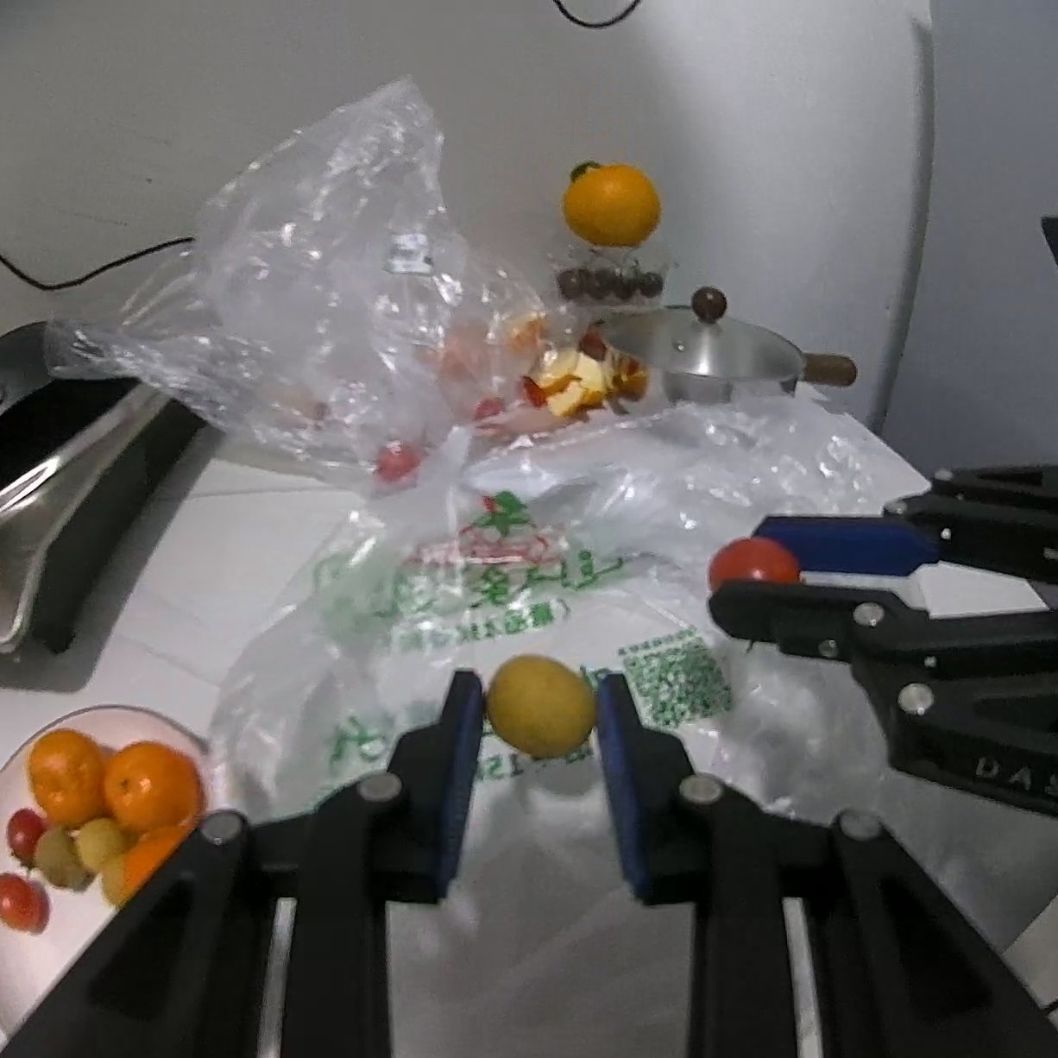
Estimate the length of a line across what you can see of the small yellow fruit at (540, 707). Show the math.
True size ~ 2.4 cm
Edge pixels: (518, 752), (562, 663)
Size in pixels = sqrt((562 - 518)**2 + (752 - 663)**2) = 99 px
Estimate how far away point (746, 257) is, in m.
0.58
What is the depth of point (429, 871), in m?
0.07
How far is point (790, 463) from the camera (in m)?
0.22
